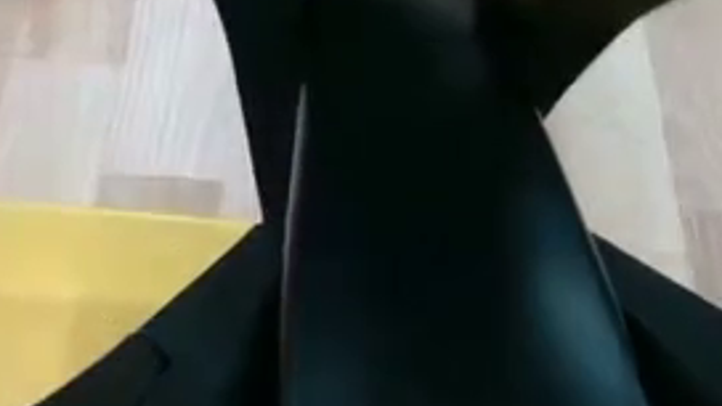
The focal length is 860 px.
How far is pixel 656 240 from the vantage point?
1.140ft

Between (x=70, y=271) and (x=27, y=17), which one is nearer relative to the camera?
(x=70, y=271)

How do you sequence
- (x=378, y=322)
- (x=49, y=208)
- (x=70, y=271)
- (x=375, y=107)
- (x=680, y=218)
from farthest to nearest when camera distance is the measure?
(x=680, y=218)
(x=70, y=271)
(x=49, y=208)
(x=375, y=107)
(x=378, y=322)

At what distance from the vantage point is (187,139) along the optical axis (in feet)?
1.12

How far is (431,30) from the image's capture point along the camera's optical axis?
12.3cm

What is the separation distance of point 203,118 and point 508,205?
0.881 feet

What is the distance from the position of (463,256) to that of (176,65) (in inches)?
11.48

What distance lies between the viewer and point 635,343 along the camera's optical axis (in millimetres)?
79

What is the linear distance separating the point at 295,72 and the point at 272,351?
0.06m

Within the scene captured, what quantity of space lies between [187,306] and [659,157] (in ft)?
1.03

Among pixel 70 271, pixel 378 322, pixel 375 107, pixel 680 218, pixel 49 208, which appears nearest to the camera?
pixel 378 322

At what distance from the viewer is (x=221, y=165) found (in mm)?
339

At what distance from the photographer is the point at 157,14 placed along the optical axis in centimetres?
36.5

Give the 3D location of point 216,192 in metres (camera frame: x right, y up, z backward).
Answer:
(-0.056, 0.004, -0.334)

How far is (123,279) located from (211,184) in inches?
2.20

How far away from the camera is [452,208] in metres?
0.09

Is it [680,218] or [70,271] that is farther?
[680,218]

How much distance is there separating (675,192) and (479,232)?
0.29m

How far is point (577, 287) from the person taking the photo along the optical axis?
0.08 m

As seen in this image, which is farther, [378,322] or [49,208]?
[49,208]

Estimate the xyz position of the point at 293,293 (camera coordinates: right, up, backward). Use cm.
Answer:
(-0.6, -0.8, -8.1)

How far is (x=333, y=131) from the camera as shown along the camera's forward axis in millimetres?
103

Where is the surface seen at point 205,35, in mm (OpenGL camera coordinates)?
(-67, 72, -363)
